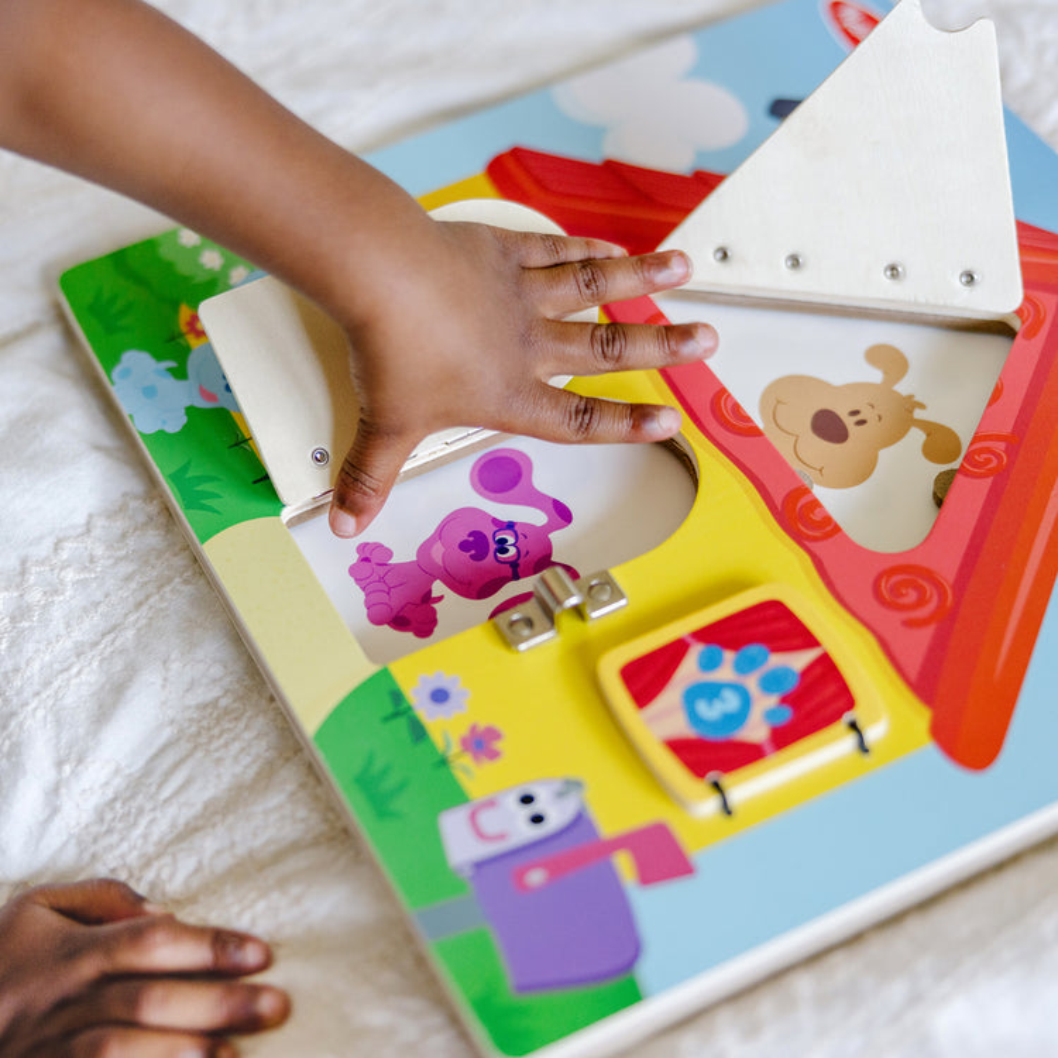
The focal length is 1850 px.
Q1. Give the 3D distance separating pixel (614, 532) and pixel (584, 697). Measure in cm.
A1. 6.3

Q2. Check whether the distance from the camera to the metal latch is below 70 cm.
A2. Yes.

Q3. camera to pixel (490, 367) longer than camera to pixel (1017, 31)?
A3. No.

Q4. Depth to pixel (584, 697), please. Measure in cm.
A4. 47.3

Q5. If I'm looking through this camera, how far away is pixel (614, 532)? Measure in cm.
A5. 51.8

